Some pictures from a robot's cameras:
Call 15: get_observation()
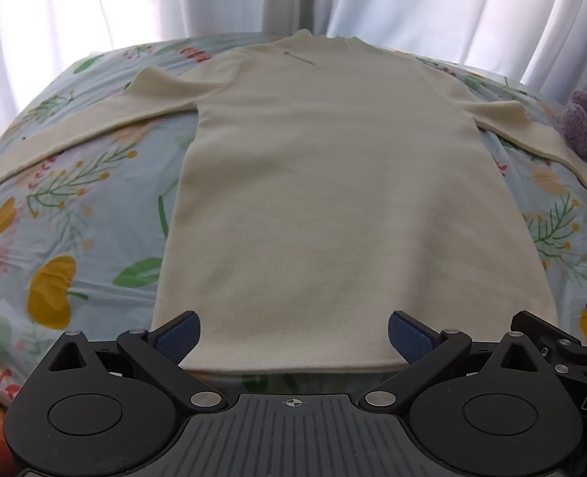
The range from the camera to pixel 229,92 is 36.4 centimeters.
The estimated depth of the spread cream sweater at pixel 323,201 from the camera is 27.1 centimeters.
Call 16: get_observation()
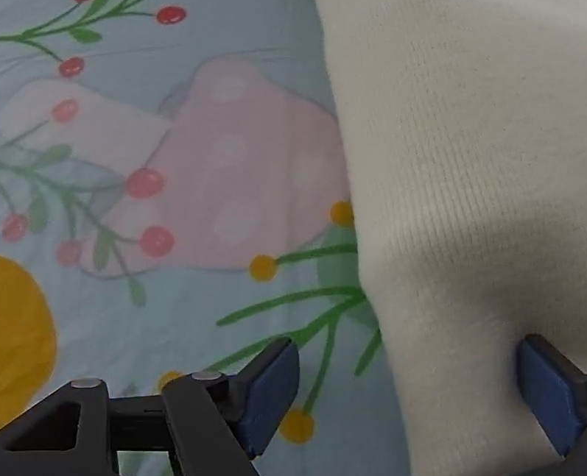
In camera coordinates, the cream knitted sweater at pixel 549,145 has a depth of 15.5 centimeters.
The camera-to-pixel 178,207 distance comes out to 19.6 centimeters.
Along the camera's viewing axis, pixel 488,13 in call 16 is 18.2 centimeters out.
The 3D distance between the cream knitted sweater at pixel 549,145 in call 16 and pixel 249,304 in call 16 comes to 10.8 centimeters.
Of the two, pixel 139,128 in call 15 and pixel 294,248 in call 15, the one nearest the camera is pixel 294,248 in call 15.
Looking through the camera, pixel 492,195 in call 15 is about 29.1 centimeters away.
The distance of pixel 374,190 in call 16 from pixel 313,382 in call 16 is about 6.2 centimeters.
